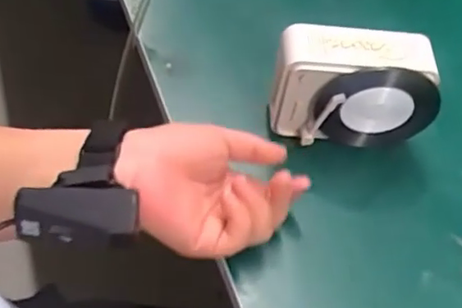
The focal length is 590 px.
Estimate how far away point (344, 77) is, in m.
0.476
